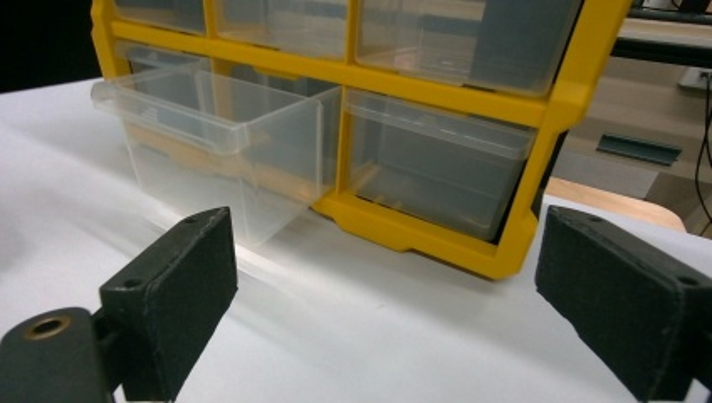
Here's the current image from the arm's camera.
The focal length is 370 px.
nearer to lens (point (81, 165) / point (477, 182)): point (477, 182)
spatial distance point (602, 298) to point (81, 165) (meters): 0.411
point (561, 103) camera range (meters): 0.176
